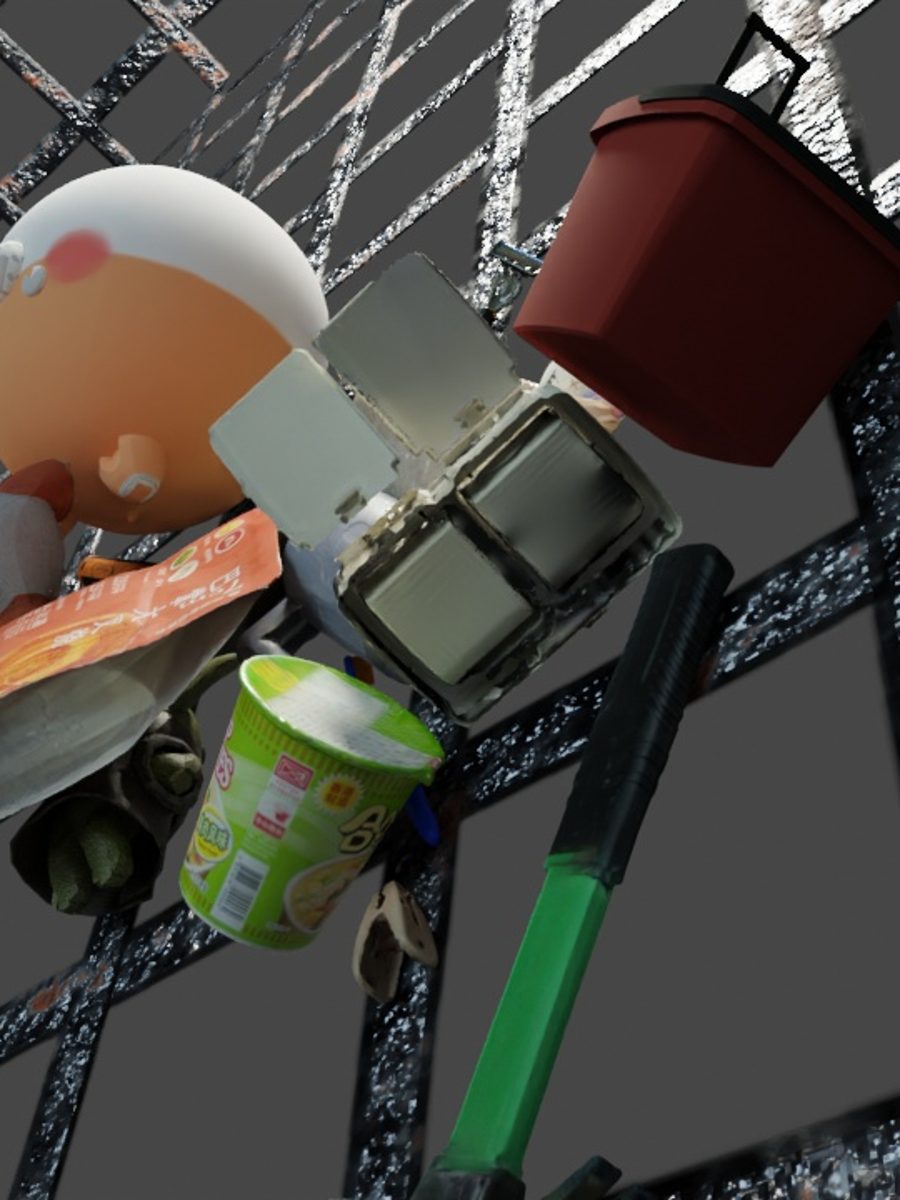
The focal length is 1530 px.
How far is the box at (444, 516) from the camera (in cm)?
69.3
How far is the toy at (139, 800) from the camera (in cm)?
87.7
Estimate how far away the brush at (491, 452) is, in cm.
84.2
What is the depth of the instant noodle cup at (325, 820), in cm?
68.8
